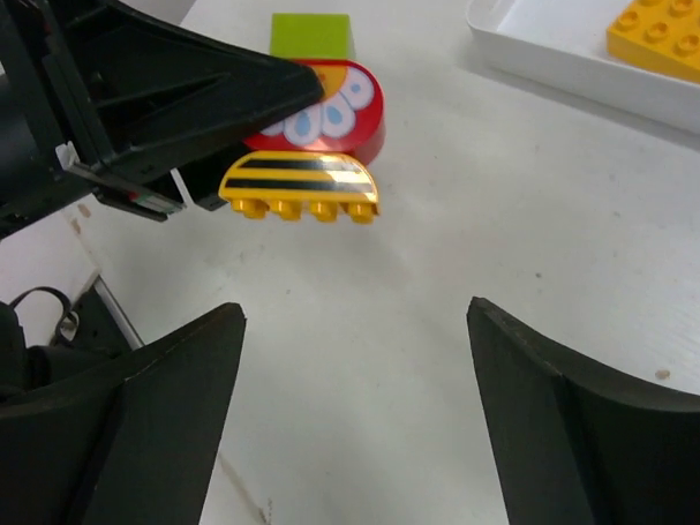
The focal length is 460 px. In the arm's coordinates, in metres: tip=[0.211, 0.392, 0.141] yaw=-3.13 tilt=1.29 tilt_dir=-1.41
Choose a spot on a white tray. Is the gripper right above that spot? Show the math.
White tray: at (539, 31)
Going straight down, the gripper lands at: (466, 358)
Offset right in the picture ≈ 0.068 m
Offset up in the picture ≈ 0.187 m
Picture right, in the arm's axes = (cos(yaw), sin(yaw)) = (cos(-3.13), sin(-3.13)) = (-1.000, -0.012)
Picture up, in the arm's axes = (-sin(yaw), cos(yaw)) = (0.012, -1.000)
Move = offset right * picture right + offset up * picture up = 0.068 * (-1.000, -0.012) + 0.187 * (0.012, -1.000) = (-0.066, -0.188) m
New position = tip + move = (0.211, 0.392) + (-0.066, -0.188) = (0.145, 0.204) m
Distance to move = sqrt((-0.066)^2 + (-0.188)^2) = 0.199 m
Lined up (within 0.02 m)? 0.199 >= 0.02, so no
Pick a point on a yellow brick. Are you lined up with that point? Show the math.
Yellow brick: at (675, 34)
Going straight down, the gripper lands at: (466, 358)
Offset right in the picture ≈ 0.127 m
Offset up in the picture ≈ 0.138 m
Picture right, in the arm's axes = (cos(yaw), sin(yaw)) = (cos(-3.13), sin(-3.13)) = (-1.000, -0.012)
Picture up, in the arm's axes = (-sin(yaw), cos(yaw)) = (0.012, -1.000)
Move = offset right * picture right + offset up * picture up = 0.127 * (-1.000, -0.012) + 0.138 * (0.012, -1.000) = (-0.125, -0.140) m
New position = tip + move = (0.211, 0.392) + (-0.125, -0.140) = (0.086, 0.252) m
Distance to move = sqrt((-0.125)^2 + (-0.140)^2) = 0.188 m
Lined up (within 0.02 m)? 0.188 >= 0.02, so no
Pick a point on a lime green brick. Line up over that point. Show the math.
Lime green brick: at (301, 35)
Going straight down, the gripper lands at: (466, 358)
Offset right in the picture ≈ -0.015 m
Offset up in the picture ≈ 0.111 m
Picture right, in the arm's axes = (cos(yaw), sin(yaw)) = (cos(-3.13), sin(-3.13)) = (-1.000, -0.012)
Picture up, in the arm's axes = (-sin(yaw), cos(yaw)) = (0.012, -1.000)
Move = offset right * picture right + offset up * picture up = -0.015 * (-1.000, -0.012) + 0.111 * (0.012, -1.000) = (0.016, -0.111) m
New position = tip + move = (0.211, 0.392) + (0.016, -0.111) = (0.227, 0.281) m
Distance to move = sqrt(0.016^2 + (-0.111)^2) = 0.112 m
Already lined up (within 0.02 m)? 0.112 >= 0.02, so no
